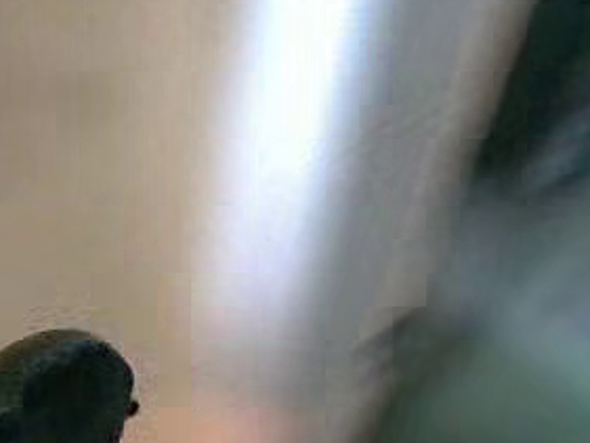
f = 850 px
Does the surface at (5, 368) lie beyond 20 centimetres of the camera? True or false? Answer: False
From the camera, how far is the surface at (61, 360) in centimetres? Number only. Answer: 9
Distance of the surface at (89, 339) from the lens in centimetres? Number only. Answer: 9
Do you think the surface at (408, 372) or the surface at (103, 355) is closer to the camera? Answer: surface at (103, 355)
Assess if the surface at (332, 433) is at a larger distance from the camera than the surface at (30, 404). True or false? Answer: True
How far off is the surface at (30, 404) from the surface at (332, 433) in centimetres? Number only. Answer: 73
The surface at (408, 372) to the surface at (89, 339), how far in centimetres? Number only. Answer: 79
